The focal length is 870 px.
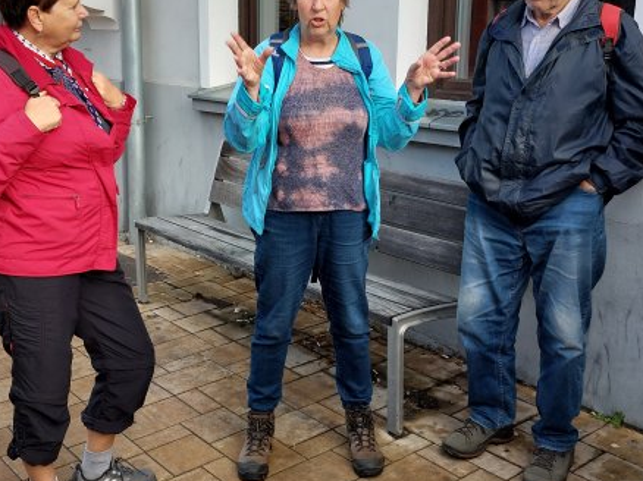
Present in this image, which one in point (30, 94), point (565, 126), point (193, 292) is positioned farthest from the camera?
point (193, 292)

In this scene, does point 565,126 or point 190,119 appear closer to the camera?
point 565,126

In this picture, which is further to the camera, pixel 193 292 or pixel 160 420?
pixel 193 292

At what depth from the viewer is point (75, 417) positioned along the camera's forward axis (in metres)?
3.61

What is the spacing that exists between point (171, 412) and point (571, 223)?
1792 millimetres

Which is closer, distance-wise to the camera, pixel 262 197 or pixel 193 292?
pixel 262 197

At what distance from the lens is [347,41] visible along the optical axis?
3035 millimetres

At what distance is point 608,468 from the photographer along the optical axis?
10.8ft

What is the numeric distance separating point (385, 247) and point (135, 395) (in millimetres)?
1583

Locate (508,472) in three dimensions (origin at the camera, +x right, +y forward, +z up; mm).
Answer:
(671, 3274, -837)

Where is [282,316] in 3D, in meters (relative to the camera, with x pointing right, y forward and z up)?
(-0.14, 3.13, -0.27)

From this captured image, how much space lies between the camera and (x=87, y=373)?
13.2 ft

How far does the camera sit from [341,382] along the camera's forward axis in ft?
10.8

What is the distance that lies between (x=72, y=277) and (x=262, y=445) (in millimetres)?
1058

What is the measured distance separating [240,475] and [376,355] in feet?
4.18

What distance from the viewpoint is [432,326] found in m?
4.35

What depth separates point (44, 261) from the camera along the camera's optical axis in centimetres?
251

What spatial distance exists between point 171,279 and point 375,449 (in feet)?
8.22

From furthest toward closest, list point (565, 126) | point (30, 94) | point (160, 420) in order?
1. point (160, 420)
2. point (565, 126)
3. point (30, 94)

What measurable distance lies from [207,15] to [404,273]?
2.09 m

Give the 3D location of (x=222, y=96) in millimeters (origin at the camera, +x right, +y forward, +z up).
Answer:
(-608, 5283, 888)

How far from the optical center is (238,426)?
3585 millimetres

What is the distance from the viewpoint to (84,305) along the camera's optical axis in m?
2.71
